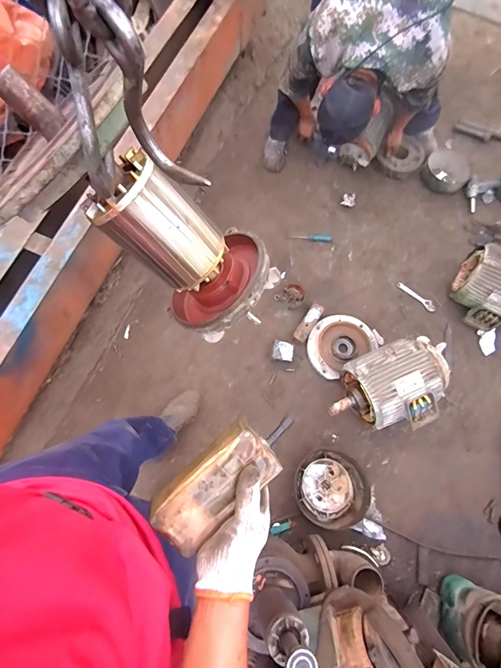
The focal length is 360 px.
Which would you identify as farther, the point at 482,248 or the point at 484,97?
the point at 484,97

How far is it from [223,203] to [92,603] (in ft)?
5.43

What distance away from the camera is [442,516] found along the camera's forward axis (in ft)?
4.13

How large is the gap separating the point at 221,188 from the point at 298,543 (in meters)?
1.53

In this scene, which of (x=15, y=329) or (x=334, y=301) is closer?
(x=15, y=329)

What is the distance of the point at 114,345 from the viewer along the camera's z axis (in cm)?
141.9

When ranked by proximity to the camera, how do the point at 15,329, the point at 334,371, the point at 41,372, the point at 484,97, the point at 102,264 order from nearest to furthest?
the point at 15,329 → the point at 41,372 → the point at 102,264 → the point at 334,371 → the point at 484,97

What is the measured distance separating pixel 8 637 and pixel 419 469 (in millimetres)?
1368

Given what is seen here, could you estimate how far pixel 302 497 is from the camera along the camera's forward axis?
124.6 cm

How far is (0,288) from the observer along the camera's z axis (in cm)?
107.0

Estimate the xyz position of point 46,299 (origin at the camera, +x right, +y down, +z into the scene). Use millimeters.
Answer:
(-603, -102, 1059)

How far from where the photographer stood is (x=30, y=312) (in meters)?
1.03

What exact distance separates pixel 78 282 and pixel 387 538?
52.89 inches

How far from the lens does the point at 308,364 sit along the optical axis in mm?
1447

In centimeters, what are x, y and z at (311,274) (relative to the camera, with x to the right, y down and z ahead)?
(27.4, -26.9, 160.8)

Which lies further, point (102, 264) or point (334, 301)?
point (334, 301)

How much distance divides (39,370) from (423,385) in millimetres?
1255

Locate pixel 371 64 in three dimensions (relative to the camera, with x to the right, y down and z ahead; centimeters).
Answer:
(36.6, -81.8, 108.4)

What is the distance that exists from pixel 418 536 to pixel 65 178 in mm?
1455

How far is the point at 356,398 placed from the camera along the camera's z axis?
49.86 inches

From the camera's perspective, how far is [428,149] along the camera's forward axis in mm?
1762

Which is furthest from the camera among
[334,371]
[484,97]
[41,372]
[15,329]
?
[484,97]

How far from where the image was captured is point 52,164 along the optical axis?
1.168 feet
